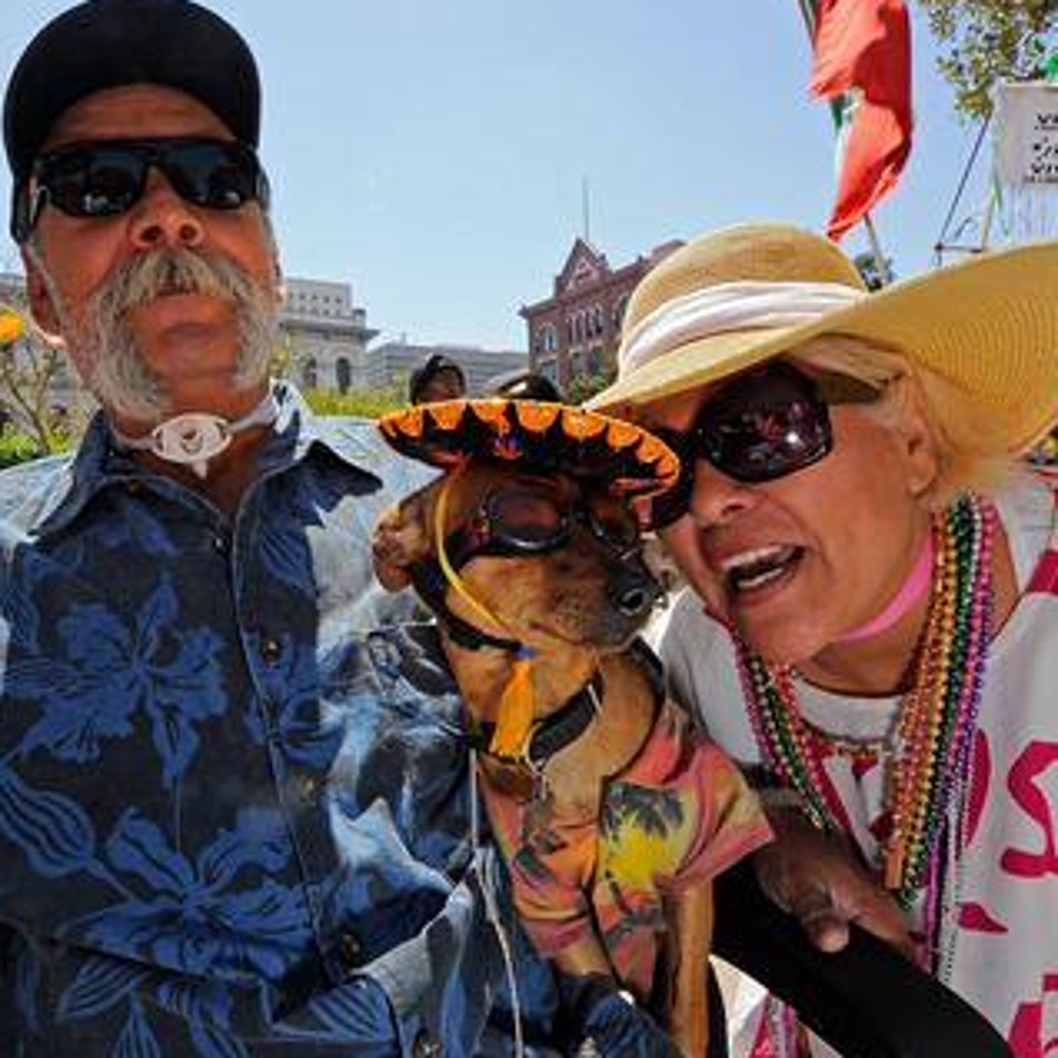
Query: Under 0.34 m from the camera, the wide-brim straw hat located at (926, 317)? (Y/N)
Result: N
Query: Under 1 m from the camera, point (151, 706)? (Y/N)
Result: Y
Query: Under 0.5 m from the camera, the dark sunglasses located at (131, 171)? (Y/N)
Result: N
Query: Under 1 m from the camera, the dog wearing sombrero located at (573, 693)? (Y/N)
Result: Y
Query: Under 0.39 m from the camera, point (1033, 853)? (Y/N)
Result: N
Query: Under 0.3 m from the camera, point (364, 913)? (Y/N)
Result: N
